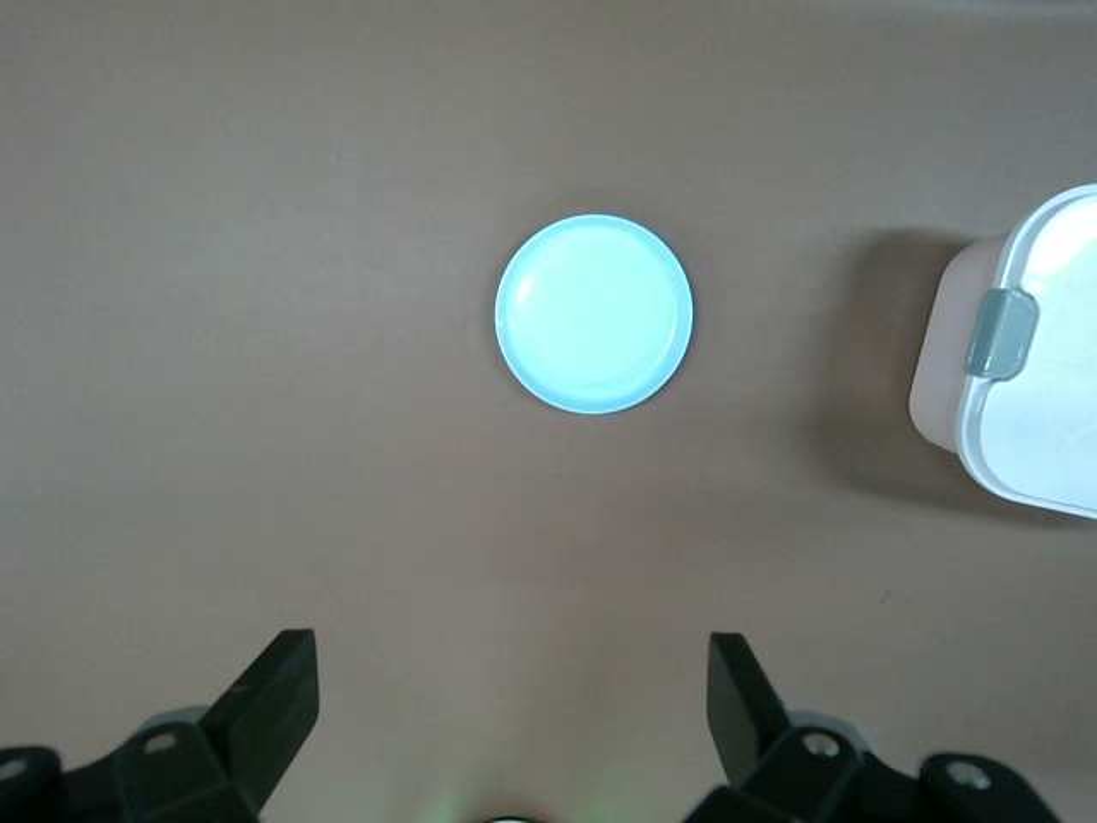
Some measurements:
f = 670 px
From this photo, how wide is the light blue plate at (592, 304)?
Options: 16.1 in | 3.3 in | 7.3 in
7.3 in
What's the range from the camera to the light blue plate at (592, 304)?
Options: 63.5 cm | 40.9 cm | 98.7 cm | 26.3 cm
63.5 cm
